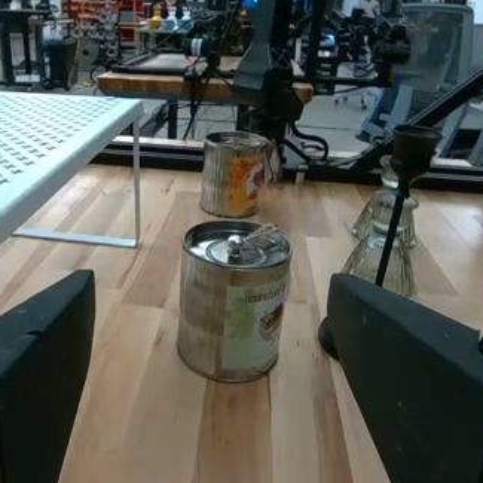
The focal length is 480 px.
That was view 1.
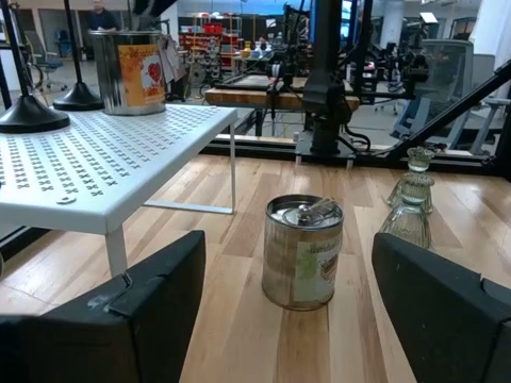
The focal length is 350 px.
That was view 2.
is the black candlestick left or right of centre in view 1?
right
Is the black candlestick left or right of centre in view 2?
left
